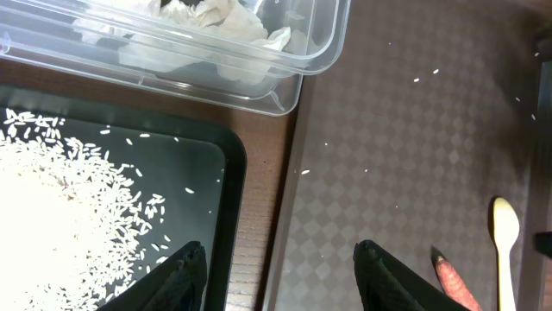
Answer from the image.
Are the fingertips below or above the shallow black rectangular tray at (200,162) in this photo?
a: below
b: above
a
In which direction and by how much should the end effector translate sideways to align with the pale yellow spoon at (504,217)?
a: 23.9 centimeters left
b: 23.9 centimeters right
b
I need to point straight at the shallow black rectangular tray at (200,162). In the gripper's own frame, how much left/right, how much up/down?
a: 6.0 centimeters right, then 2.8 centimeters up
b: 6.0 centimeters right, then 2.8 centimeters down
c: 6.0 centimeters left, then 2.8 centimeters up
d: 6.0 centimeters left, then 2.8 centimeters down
d
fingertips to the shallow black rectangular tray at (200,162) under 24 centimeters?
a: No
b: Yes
b
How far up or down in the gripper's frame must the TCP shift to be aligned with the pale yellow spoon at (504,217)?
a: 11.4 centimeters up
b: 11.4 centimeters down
b
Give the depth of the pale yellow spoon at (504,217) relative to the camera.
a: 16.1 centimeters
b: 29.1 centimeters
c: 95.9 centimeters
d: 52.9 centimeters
b
